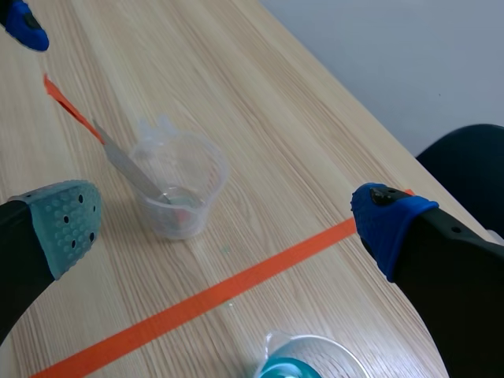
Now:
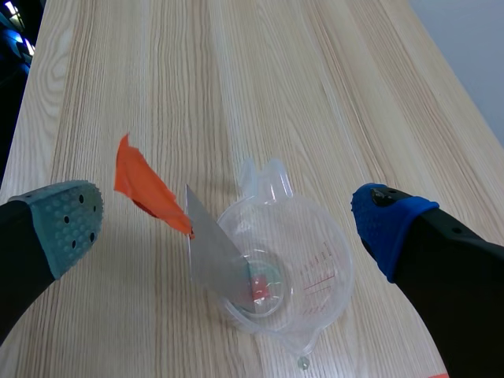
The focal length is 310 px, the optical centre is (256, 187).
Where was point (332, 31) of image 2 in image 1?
[194, 26]
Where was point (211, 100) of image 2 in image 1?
[107, 97]
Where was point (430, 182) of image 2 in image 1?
[293, 117]
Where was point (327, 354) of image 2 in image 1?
[242, 241]
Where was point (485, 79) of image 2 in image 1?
[329, 42]
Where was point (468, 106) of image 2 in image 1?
[312, 61]
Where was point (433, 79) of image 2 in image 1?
[282, 47]
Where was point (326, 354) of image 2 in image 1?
[241, 241]
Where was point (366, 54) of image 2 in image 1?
[226, 39]
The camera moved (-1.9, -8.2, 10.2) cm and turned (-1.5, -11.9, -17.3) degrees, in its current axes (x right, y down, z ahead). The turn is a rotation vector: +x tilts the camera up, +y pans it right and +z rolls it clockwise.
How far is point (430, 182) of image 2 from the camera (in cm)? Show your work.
Same point in image 1: (293, 117)
Lens distortion: small
With the camera's turn undone = (293, 117) rotated by (1.5, 11.9, 17.3) degrees = (383, 130)
Disparity in y = 130 - 182 = -52 px
Pixels from centre = 130 - 187 = -57 px
Depth = (focal length · move down - pixels from centre · move ahead) / disparity = (310 · (-8.2) - (-57) · 10.2) / (-52) = (-2542 - (-581.4)) / (-52) = -1960.6 / (-52) = 37.7 cm
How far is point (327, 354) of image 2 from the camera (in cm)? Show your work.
Same point in image 1: (242, 241)
Lens distortion: small
With the camera's turn undone = (242, 241) rotated by (1.5, 11.9, 17.3) degrees = (291, 236)
Disparity in y = 236 - 354 = -118 px
Pixels from centre = 236 - 187 = 49 px
Depth = (focal length · move down - pixels from centre · move ahead) / disparity = (310 · (-8.2) - 49 · 10.2) / (-118) = (-2542 - 499.8) / (-118) = -3041.8 / (-118) = 25.8 cm
